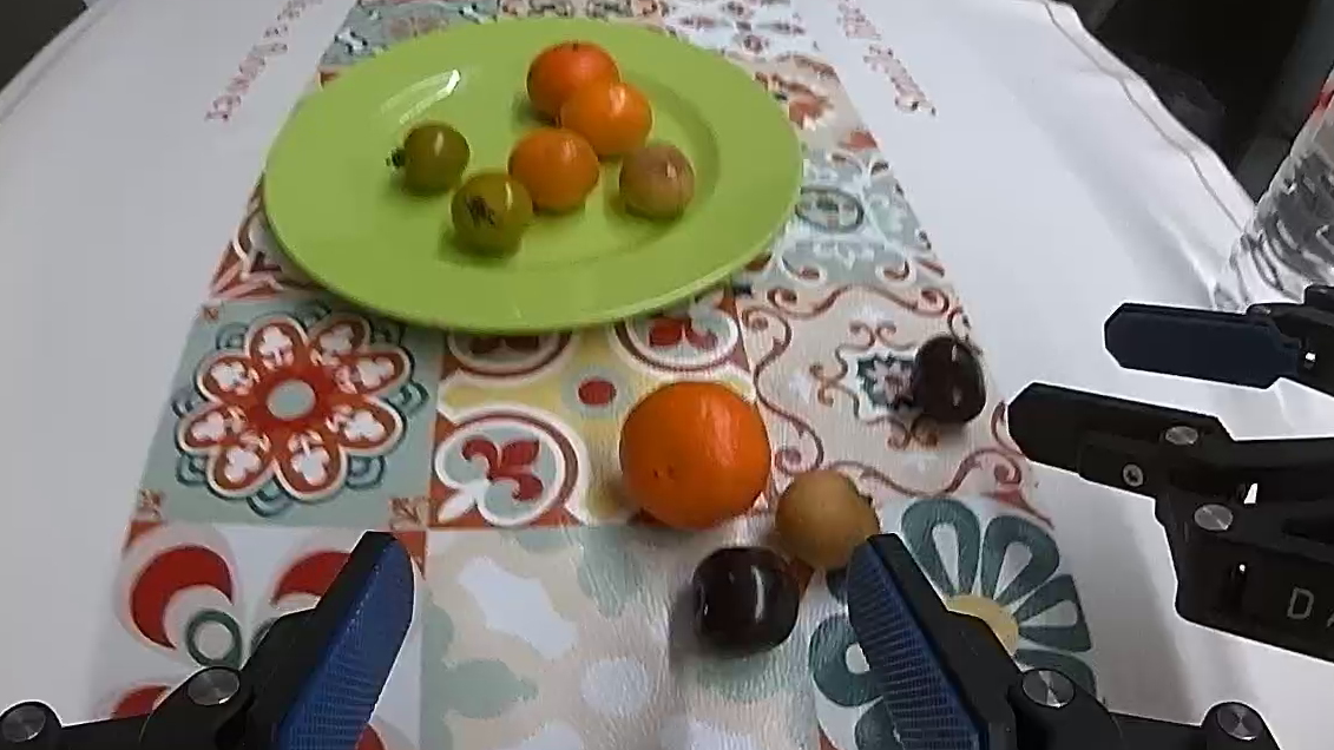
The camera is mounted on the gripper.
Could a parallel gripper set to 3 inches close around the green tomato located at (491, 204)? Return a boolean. true
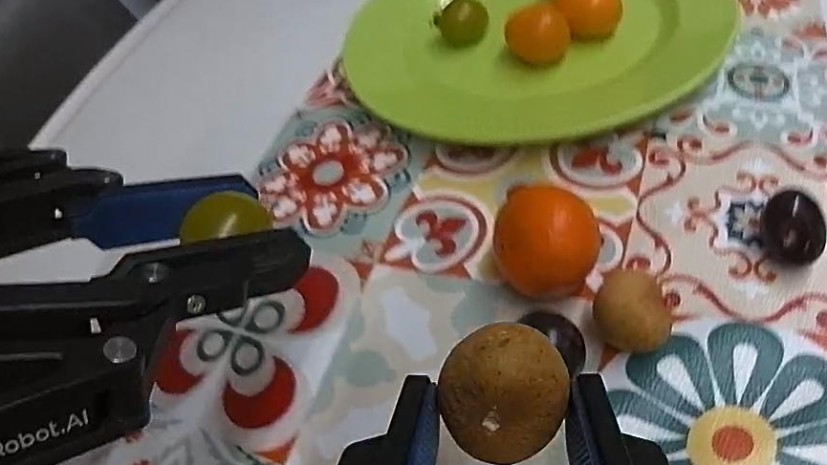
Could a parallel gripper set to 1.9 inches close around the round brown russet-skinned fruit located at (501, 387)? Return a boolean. true
